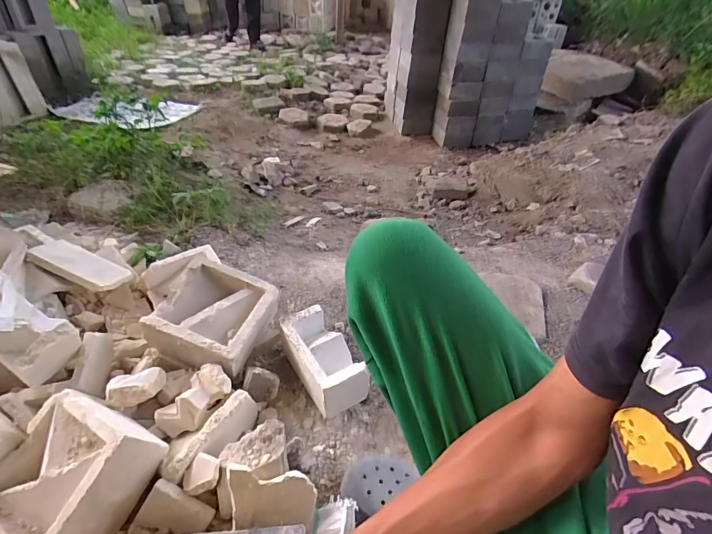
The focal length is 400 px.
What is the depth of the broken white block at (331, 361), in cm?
82.6
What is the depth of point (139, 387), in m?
0.70
